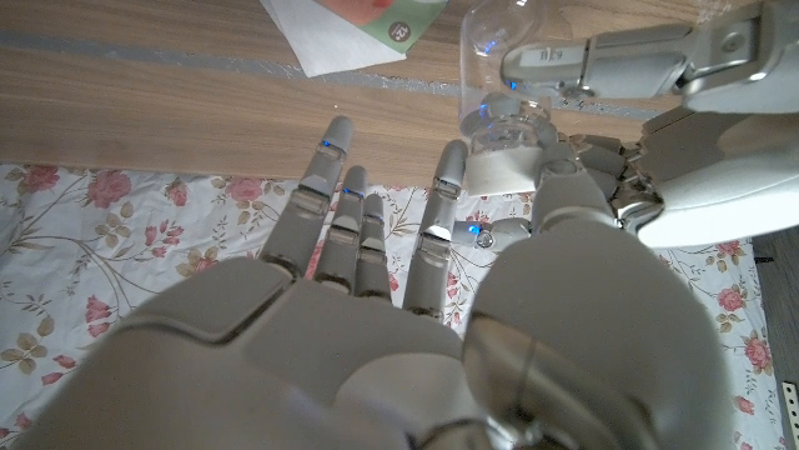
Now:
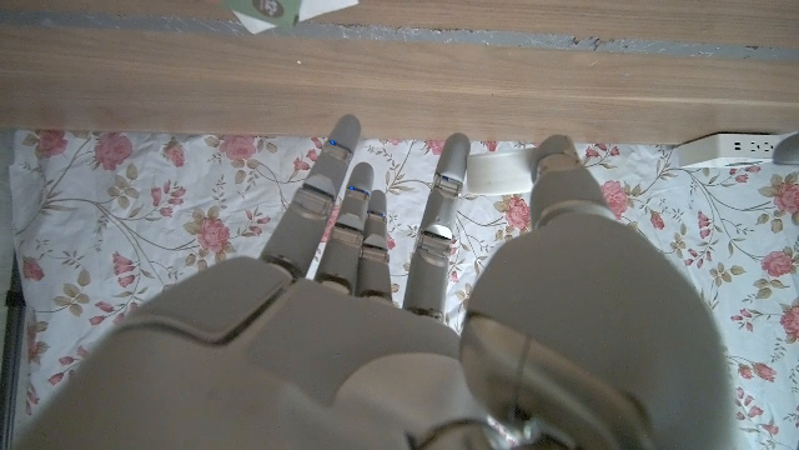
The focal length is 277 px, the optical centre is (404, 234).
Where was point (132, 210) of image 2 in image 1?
[120, 250]
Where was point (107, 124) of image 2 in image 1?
[110, 160]
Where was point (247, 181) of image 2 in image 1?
[251, 222]
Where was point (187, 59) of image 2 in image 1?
[232, 97]
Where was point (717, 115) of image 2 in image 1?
hidden
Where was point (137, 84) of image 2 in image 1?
[169, 119]
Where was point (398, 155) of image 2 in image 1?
[401, 200]
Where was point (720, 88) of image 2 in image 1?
hidden
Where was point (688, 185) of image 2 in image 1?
hidden
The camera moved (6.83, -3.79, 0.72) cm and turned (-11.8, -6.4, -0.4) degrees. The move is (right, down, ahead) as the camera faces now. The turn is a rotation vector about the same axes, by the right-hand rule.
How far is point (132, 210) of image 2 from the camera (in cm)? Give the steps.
Match in image 1: (120, 250)
Lens distortion: small
Corrected for the turn = (120, 250) rotated by (11.8, 6.4, 0.4) degrees = (175, 192)
Shift in x = 175 − 132 = 43 px
Pixels from centre = 175 − 404 = -229 px
Depth = (focal length × move right − pixels from centre × move ahead) ÷ shift = (277 × 6.83 − (-229) × 0.72) ÷ 43 = (1891.91 − (-164.88)) ÷ 43 = 2056.79 ÷ 43 = 47.8 cm
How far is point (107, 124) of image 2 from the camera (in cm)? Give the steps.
Match in image 1: (110, 160)
Lens distortion: small, but non-square pixels can throw off triangulation
Depth by eye ≈ 43.8 cm
